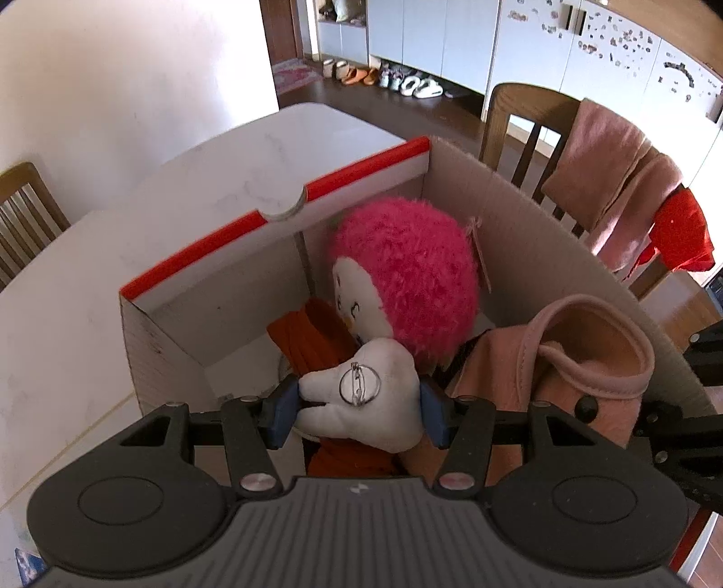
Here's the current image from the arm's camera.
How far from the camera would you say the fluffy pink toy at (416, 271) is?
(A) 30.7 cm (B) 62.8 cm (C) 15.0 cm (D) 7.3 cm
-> (C) 15.0 cm
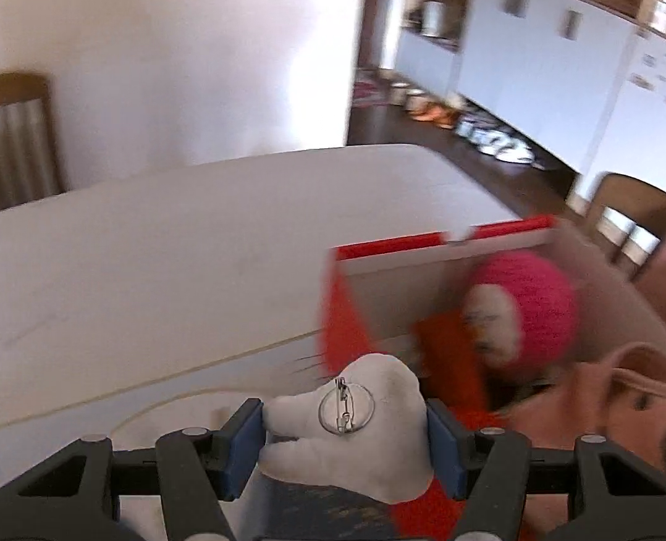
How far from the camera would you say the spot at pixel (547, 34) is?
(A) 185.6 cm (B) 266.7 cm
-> (A) 185.6 cm
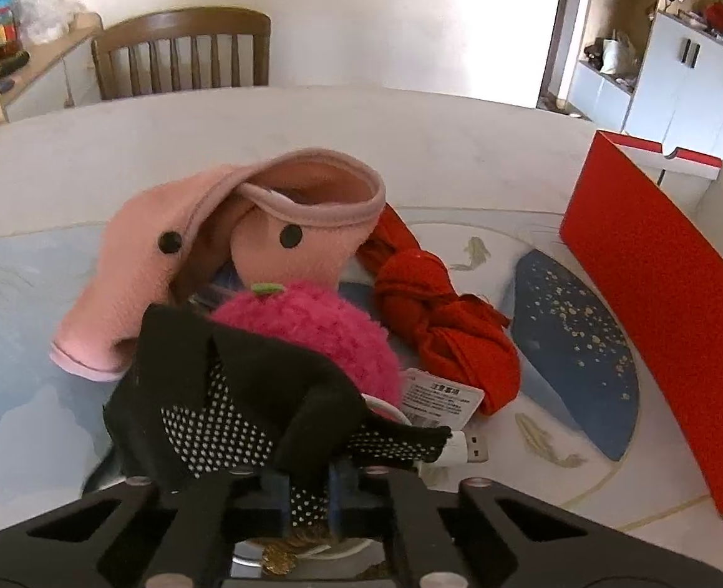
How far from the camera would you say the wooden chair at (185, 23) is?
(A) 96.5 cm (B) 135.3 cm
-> (A) 96.5 cm
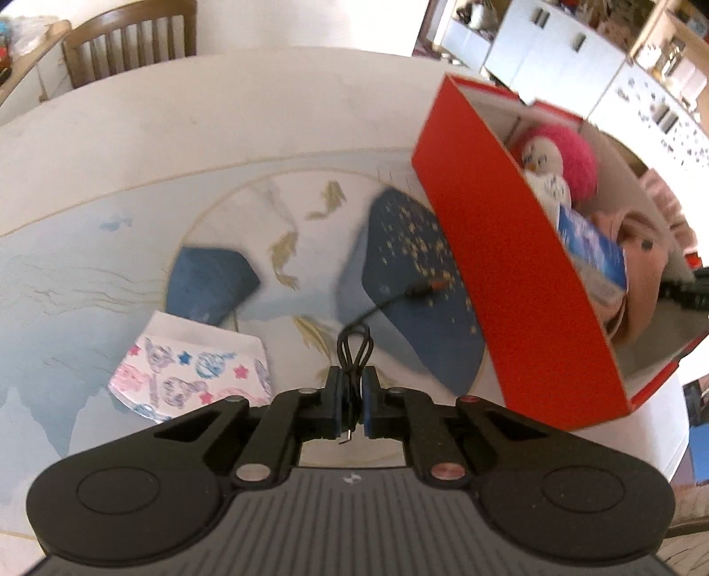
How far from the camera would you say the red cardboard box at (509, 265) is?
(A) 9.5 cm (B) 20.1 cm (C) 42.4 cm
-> (B) 20.1 cm
